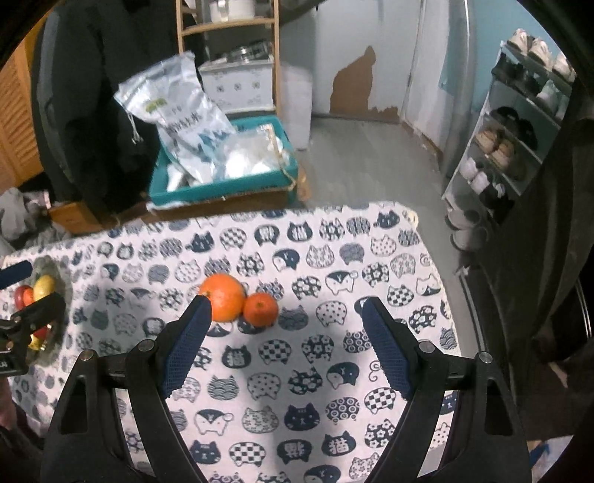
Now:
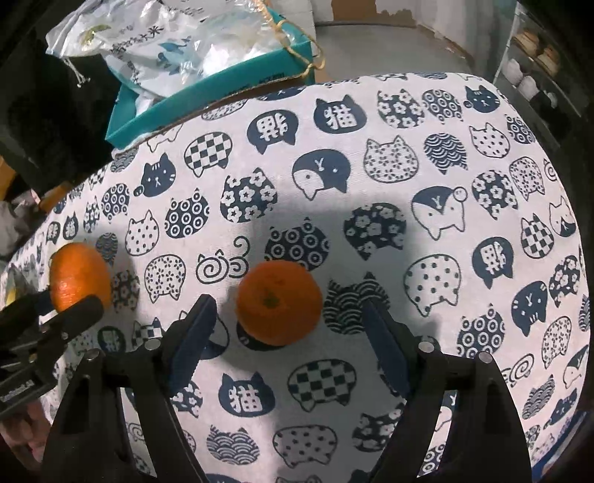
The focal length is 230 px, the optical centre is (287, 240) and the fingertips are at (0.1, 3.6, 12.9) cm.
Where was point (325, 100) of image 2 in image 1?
[294, 223]
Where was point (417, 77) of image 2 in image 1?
[348, 209]
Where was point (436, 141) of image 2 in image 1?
[347, 247]
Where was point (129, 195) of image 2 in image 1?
[181, 248]
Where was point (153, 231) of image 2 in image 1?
[196, 271]
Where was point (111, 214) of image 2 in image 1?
[166, 254]
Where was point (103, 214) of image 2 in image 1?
[160, 253]
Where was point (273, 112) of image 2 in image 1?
[268, 225]
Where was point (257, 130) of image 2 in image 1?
[259, 233]
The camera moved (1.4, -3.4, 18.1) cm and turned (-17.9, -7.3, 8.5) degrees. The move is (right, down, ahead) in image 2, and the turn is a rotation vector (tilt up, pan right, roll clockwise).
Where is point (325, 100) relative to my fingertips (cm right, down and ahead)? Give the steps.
Match in image 1: (294, 223)
Lens distortion: too large to triangulate
Estimated depth ≈ 14.7 cm
Right of the camera ≈ 2.9 cm
Down from the camera ≈ -10.4 cm
From the fingertips = (right, down, depth) - fingertips = (2.9, -10.4, 14.7) - (0.1, 3.6, 12.9) = (2.8, -14.0, 1.8) cm
Would closing now pinch that exact spot? no
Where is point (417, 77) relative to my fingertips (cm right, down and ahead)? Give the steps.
Match in image 1: (348, 209)
Lens distortion: too large to triangulate
Estimated depth ≈ 14.0 cm
Right of the camera ≈ 11.6 cm
Down from the camera ≈ -14.5 cm
From the fingertips = (right, down, depth) - fingertips = (11.6, -14.5, 14.0) - (0.1, 3.6, 12.9) = (11.5, -18.1, 1.1) cm
Would closing now pinch that exact spot? no
